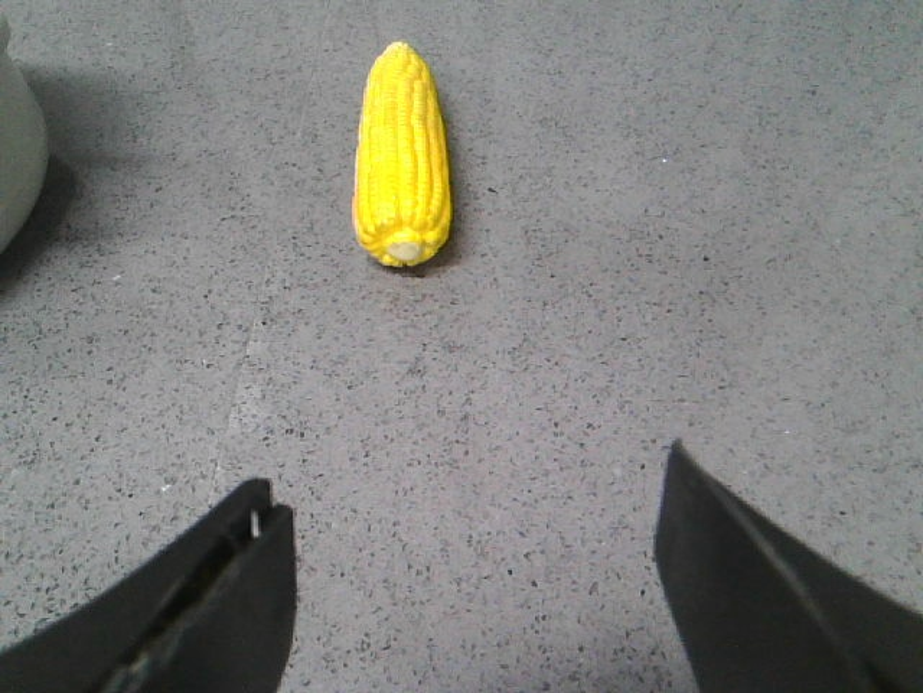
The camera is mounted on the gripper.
**Question:** How far left/right must the TCP travel to sit in line with the corn? Use a full sentence.
**Answer:** In the left-right direction, the corn is displaced from the claw by 0.033 meters left.

**Question:** Tell me the up/down offset of the corn relative to the end effector's line of sight in the wrist image. Use a full sentence.
**Answer:** Measured in the wrist cam image, the corn's vertical distance from the end effector's aim line is 0.006 meters up.

**Question:** The corn: how far in front of the fingers, along the direction the hand points? Use a full sentence.
**Answer:** In the gripper's forward direction, the gap from the tips to the corn measures 0.258 meters.

